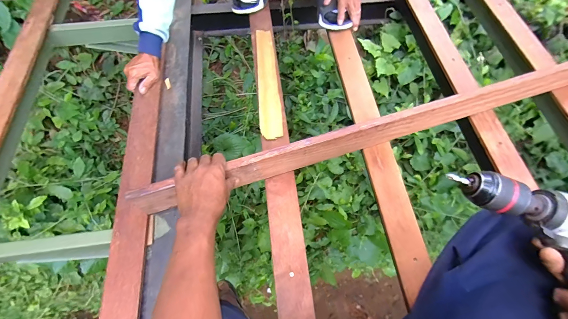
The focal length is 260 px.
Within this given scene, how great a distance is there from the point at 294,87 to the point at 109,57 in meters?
0.774

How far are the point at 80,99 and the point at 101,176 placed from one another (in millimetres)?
308

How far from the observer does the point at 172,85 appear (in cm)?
70.2

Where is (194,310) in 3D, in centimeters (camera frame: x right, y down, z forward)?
(-9.6, 16.3, 28.3)

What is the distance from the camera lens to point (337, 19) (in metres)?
0.744

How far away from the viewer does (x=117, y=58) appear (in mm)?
1102

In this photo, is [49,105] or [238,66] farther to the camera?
[238,66]

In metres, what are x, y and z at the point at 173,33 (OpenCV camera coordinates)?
(-0.326, -0.370, 0.772)

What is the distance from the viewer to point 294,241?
507 mm

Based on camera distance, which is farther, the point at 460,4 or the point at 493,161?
the point at 460,4

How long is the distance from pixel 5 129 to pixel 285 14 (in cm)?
85.9

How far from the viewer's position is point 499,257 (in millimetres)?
354

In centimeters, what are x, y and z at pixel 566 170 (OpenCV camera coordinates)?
(99.5, 3.7, 92.8)

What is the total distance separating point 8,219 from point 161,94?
2.050 feet

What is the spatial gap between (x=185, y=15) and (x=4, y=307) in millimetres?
1593

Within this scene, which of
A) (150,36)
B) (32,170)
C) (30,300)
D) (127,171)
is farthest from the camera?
(30,300)

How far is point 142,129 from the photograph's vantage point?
2.000 ft

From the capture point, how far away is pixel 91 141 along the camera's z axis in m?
0.992

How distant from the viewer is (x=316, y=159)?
0.560m

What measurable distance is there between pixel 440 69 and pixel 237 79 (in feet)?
2.656

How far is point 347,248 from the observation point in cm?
106.8

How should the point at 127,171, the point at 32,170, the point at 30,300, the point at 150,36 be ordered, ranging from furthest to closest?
1. the point at 30,300
2. the point at 32,170
3. the point at 150,36
4. the point at 127,171

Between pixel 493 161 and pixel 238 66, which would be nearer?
pixel 493 161
